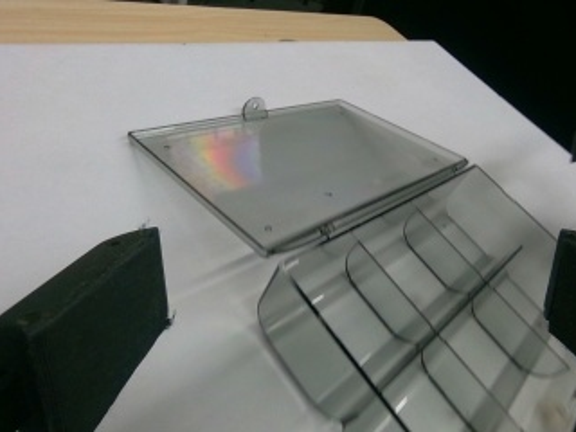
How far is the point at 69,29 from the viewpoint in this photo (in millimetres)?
311

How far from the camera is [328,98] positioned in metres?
0.340

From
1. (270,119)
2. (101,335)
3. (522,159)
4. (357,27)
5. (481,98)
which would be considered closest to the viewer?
(101,335)

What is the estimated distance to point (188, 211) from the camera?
21.2cm

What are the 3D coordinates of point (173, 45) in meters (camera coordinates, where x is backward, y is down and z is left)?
(-0.308, -0.131, 0.087)

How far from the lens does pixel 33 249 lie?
0.568ft

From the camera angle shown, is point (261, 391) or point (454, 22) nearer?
point (261, 391)

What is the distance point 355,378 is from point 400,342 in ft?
0.119

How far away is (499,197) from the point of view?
0.251 meters

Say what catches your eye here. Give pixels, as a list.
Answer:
- lid (299, 166)

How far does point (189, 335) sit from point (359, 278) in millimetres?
98

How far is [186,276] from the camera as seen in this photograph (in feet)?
0.615

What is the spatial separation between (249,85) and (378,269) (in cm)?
17.6

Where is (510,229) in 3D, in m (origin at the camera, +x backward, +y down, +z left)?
(-0.253, 0.009, -0.151)

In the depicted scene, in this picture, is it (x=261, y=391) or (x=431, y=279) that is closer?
(x=261, y=391)

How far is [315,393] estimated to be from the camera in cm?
17.1

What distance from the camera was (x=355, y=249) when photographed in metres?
0.234

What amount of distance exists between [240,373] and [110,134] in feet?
0.496
